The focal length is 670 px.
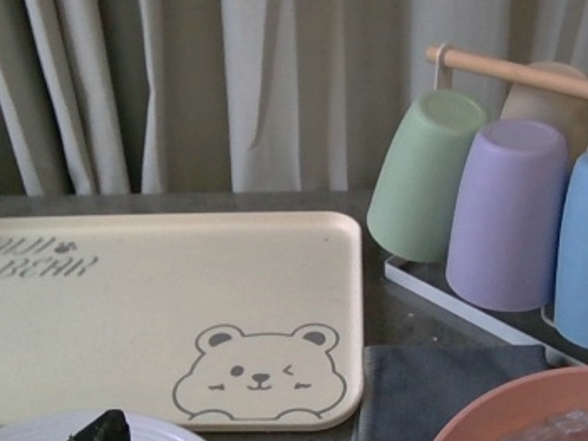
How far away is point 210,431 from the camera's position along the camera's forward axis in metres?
0.410

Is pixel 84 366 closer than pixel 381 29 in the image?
Yes

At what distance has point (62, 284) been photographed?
22.54 inches

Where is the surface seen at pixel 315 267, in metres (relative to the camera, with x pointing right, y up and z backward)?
(0.019, -0.040, -0.567)

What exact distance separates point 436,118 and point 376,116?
24.7 centimetres

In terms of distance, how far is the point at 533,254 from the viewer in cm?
39.2

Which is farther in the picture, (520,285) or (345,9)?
(345,9)

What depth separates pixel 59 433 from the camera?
375 millimetres

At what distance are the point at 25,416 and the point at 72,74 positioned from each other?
35.1 cm

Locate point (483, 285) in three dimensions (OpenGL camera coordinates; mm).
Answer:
(120, -41, -412)

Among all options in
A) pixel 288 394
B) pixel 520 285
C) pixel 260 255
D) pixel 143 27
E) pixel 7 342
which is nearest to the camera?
pixel 520 285

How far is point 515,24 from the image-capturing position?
58.5cm

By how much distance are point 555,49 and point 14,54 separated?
493 millimetres

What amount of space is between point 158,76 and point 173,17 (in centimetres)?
5.5

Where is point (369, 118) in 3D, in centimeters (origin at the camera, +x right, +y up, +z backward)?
(7.6, 10.0, -67.0)

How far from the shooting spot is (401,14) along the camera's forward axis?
24.54 inches

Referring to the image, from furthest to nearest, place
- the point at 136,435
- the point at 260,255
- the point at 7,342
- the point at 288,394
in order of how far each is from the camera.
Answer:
the point at 260,255 > the point at 7,342 > the point at 288,394 > the point at 136,435

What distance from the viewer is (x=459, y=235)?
0.421m

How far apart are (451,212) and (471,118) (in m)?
0.063

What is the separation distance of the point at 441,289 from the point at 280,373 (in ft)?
0.483

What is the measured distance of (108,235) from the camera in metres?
0.640

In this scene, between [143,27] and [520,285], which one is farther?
[143,27]

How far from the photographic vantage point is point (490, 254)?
40.0 cm
